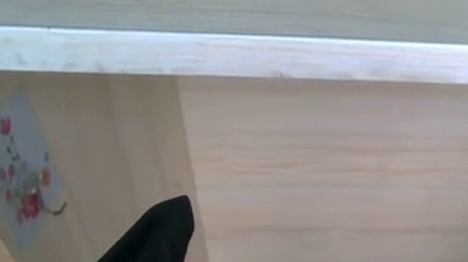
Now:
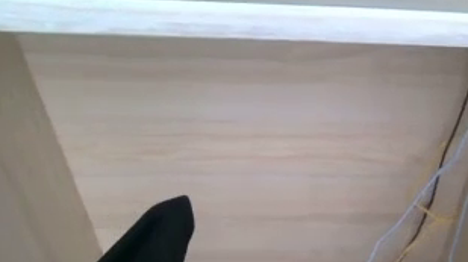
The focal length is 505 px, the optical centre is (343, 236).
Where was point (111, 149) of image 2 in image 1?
[242, 162]
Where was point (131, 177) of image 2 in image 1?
[254, 191]
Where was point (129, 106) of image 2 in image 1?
[270, 120]
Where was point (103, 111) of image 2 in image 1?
[244, 124]
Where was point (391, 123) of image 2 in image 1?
out of view
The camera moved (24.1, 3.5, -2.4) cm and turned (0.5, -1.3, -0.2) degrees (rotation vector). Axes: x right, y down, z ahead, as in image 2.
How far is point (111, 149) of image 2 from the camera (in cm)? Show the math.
Same point in image 1: (242, 162)
Lens distortion: small
Corrected for the turn = (242, 162) rotated by (-0.5, 1.3, 0.2) degrees = (254, 166)
Shift in x = 254 - 111 = 143 px
Pixels from centre = 254 - 343 = -89 px
Depth = (focal length * move right - pixels from centre * move ahead) / shift = (505 * 24.1 - (-89) * (-2.4)) / 143 = (12170.5 - 213.6) / 143 = 11956.9 / 143 = 83.6 cm
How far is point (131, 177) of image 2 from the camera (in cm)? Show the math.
Same point in image 1: (254, 191)
Lens distortion: small
Corrected for the turn = (254, 191) rotated by (-0.5, 1.3, 0.2) degrees = (266, 195)
Shift in x = 266 - 131 = 135 px
Pixels from centre = 266 - 343 = -77 px
Depth = (focal length * move right - pixels from centre * move ahead) / shift = (505 * 24.1 - (-77) * (-2.4)) / 135 = (12170.5 - 184.8) / 135 = 11985.7 / 135 = 88.8 cm
